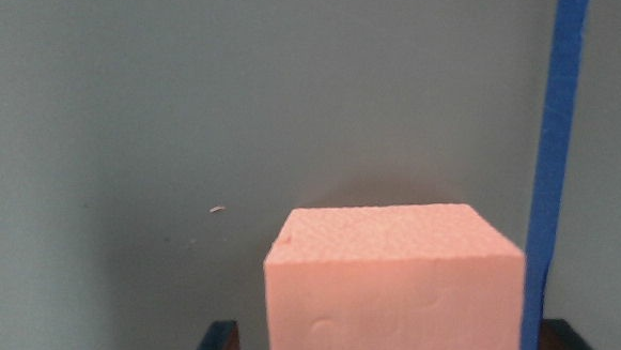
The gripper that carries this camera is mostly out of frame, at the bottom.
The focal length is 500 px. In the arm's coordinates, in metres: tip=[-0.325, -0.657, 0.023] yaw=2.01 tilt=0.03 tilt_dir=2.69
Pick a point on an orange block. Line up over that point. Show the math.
Orange block: pixel (396, 301)
Spot straight below the gripper: (386, 334)
Offset right in the picture: about -0.001 m
Offset up in the picture: about 0.028 m
Picture right, in the arm's axes = (cos(yaw), sin(yaw)) = (cos(2.01), sin(2.01)) = (-0.425, 0.905)
Picture up, in the arm's axes = (-sin(yaw), cos(yaw)) = (-0.905, -0.425)
Move = offset right * picture right + offset up * picture up = -0.001 * (-0.425, 0.905) + 0.028 * (-0.905, -0.425) = (-0.025, -0.013) m
New position = tip + move = (-0.325, -0.657) + (-0.025, -0.013) = (-0.350, -0.670) m
Distance to move = sqrt((-0.025)^2 + (-0.013)^2) = 0.028 m
Lined up before the move (within 0.02 m)? 0.028 >= 0.02, so no
